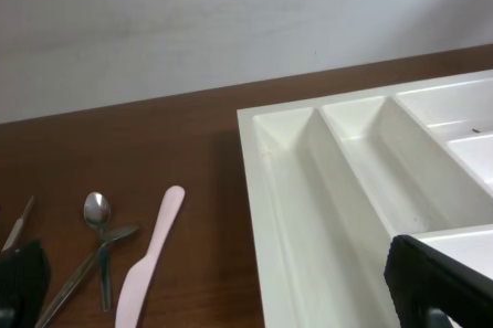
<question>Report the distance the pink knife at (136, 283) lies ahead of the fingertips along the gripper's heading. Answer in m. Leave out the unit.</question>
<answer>0.143</answer>
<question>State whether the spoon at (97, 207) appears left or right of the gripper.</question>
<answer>left</answer>
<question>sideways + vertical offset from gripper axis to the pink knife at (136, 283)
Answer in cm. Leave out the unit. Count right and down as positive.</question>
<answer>(-7.0, 17.6)</answer>
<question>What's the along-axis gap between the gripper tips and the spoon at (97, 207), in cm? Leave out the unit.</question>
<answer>22.6</answer>
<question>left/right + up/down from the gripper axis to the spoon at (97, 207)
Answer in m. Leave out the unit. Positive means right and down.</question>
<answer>(-0.127, 0.162)</answer>
